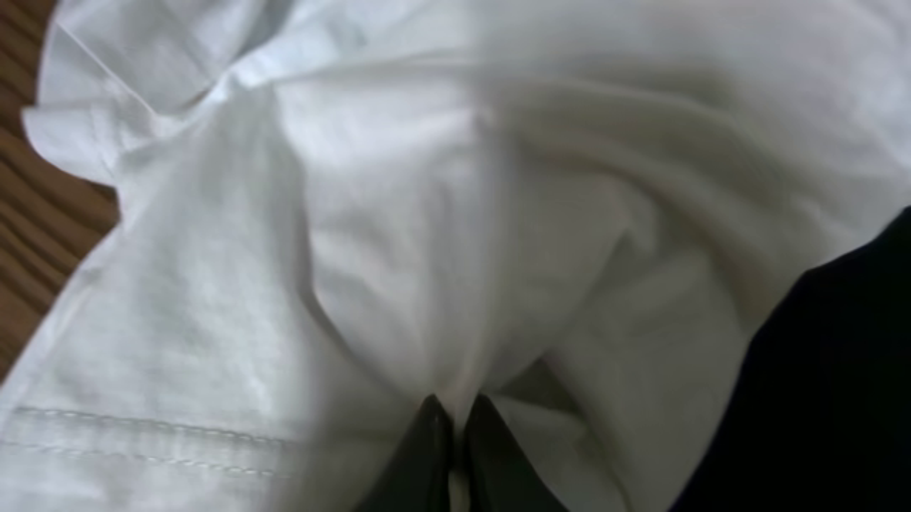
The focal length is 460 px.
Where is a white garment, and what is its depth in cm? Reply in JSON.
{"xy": [457, 189], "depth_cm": 13.4}
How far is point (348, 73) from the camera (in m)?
0.142
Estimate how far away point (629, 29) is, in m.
0.146
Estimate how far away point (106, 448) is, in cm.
12.2
